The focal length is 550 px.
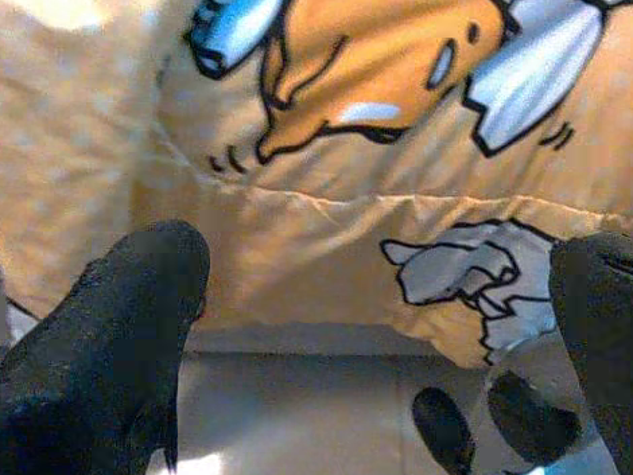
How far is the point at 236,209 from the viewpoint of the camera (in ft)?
1.320

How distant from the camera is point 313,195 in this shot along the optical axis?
0.389 metres

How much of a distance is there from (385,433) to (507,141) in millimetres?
549

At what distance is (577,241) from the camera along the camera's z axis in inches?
3.64

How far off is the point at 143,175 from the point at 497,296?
12.43 inches

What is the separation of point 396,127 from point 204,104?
0.124 m

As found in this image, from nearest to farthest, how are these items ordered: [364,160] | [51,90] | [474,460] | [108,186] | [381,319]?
[51,90], [108,186], [364,160], [381,319], [474,460]

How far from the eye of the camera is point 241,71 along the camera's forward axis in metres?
0.332

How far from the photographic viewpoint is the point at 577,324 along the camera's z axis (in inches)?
3.60

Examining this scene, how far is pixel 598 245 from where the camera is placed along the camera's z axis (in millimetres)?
87

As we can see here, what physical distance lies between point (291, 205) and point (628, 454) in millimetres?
329

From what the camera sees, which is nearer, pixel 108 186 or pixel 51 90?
pixel 51 90

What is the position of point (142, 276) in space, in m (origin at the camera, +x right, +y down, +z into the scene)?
(-0.024, 0.005, 0.078)

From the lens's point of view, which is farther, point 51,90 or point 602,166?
point 602,166

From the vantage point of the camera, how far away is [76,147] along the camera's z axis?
301mm

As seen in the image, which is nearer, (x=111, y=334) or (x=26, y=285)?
(x=111, y=334)

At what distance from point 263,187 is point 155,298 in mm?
311

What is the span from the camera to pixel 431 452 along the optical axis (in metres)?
0.779

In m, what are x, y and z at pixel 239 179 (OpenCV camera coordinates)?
(-0.053, -0.040, 0.381)

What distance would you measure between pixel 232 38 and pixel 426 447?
0.658m

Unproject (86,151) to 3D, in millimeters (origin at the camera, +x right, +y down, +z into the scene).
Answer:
(-126, -48, 304)

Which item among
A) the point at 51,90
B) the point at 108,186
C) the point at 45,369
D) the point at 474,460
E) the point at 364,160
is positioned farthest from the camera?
the point at 474,460

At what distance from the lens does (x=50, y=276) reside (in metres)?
0.357
